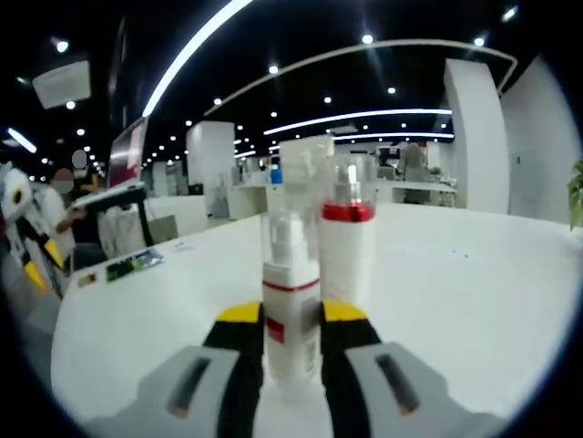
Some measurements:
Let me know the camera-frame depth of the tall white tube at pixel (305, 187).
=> 0.16 m.
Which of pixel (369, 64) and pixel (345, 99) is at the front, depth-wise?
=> Pixel (369, 64).
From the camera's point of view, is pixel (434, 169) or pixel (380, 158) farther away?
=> Pixel (380, 158).
